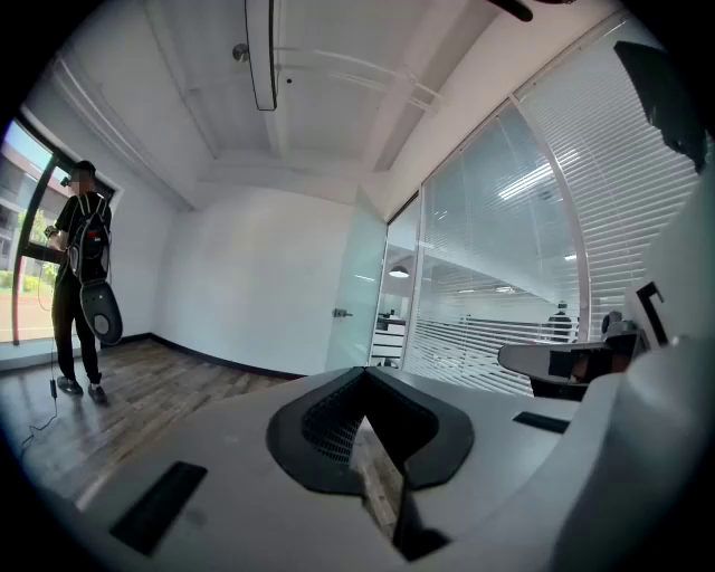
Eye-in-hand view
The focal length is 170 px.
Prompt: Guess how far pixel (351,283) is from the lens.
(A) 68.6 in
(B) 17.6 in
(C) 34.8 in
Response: A

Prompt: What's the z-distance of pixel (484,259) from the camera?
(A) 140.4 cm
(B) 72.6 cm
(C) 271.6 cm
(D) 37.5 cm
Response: B

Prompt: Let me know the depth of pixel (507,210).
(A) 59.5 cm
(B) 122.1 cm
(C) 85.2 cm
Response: A

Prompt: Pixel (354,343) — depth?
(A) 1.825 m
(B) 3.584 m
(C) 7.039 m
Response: A

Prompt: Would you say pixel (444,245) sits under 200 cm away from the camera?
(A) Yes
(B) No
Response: A

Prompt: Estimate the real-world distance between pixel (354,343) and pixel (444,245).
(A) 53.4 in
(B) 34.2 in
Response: A

